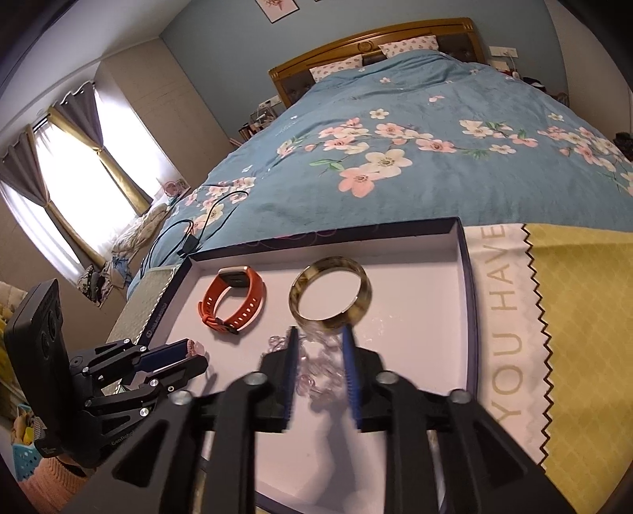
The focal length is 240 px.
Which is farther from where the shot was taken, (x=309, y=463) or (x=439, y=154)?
(x=439, y=154)

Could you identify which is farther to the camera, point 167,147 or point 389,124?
point 167,147

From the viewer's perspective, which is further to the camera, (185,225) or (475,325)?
(185,225)

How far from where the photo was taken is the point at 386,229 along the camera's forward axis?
0.167 m

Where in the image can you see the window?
(79, 166)

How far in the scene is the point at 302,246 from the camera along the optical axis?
0.204m

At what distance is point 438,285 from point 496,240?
0.058m

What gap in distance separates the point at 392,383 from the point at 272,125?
1512 millimetres

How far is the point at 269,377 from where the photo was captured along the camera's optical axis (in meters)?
0.081

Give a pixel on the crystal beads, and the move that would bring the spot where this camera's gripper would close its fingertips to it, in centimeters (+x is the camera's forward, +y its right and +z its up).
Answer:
(316,363), offset (1.8, -0.2, -2.1)

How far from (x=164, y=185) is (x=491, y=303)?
282.2cm

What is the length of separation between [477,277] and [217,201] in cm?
87.1

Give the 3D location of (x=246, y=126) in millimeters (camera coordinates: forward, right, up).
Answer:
(2015, -709, 1463)

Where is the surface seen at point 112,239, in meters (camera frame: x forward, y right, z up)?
(1.745, -2.025, 0.340)

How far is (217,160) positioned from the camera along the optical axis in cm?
234.3

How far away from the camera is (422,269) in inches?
6.35

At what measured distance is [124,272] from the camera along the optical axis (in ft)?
5.109

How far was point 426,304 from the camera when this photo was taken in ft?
0.474

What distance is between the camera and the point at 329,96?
1.187 m
